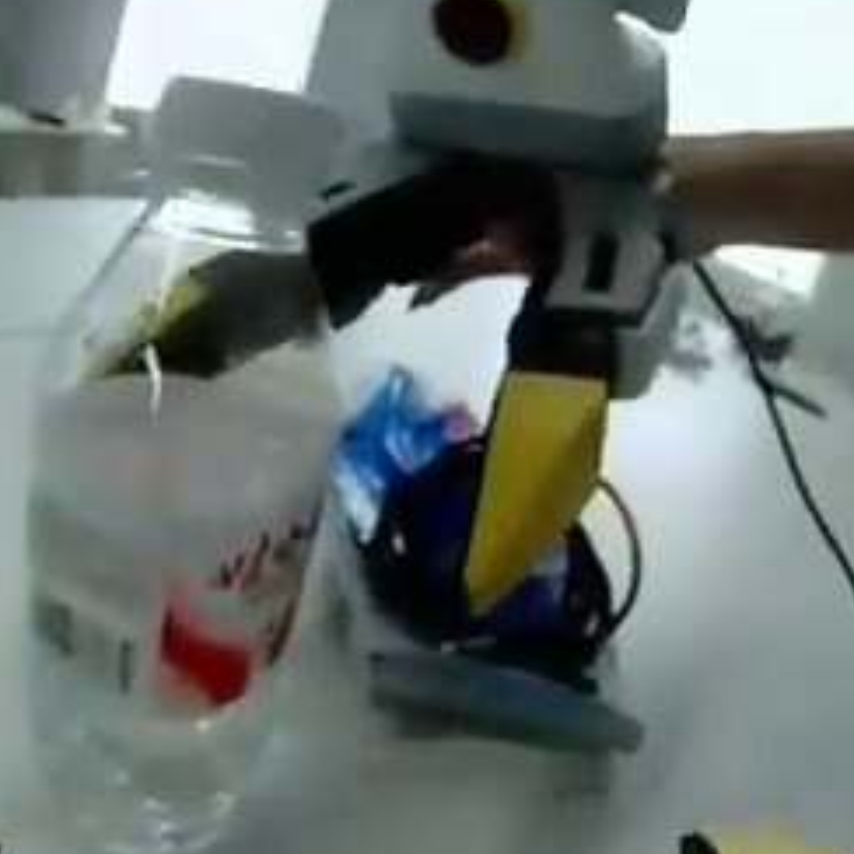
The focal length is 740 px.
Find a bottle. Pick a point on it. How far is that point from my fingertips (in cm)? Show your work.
Where the fingertips would meet: pixel (303, 821), depth: about 12.4 cm
Bottle: pixel (187, 407), depth: about 11.5 cm
Ahead = object depth - fingertip depth = 11.5 - 12.4 = -0.9 cm
Right of the fingertips: about -1.8 cm
Down from the fingertips: about -7.1 cm
Straight-line distance = sqrt(ahead^2 + right^2 + down^2) = sqrt((-0.9)^2 + (-1.8)^2 + (-7.1)^2) = 7.4 cm
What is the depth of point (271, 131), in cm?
10.0
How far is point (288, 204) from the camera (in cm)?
11.0
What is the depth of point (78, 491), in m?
0.12
